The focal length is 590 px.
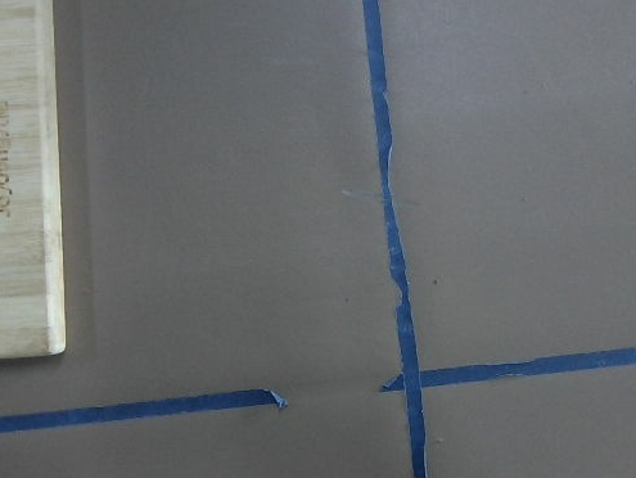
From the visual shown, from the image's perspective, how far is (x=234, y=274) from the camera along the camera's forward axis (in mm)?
372

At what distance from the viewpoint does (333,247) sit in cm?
36.7

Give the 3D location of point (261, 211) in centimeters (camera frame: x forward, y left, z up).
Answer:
(37.3, 3.5, 1.7)

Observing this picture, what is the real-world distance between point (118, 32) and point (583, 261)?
326mm

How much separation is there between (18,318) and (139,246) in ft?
0.265

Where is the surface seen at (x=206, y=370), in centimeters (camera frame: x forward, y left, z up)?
(36.8, 6.9, -8.1)

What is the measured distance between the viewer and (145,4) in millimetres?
391

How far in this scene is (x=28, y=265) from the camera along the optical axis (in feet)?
1.204

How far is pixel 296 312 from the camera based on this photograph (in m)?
0.366

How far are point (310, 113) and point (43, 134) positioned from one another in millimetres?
163

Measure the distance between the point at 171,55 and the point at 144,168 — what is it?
7.4 centimetres

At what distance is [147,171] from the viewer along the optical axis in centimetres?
38.2

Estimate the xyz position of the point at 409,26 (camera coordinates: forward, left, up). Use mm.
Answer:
(374, -58, 134)

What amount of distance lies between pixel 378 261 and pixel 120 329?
16.6 centimetres

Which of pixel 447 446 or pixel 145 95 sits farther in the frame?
pixel 145 95

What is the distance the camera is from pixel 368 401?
35.8 centimetres

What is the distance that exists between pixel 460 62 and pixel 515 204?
0.096 metres

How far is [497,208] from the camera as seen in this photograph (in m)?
0.360

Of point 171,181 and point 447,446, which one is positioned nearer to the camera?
point 447,446

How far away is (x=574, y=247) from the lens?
13.93 inches
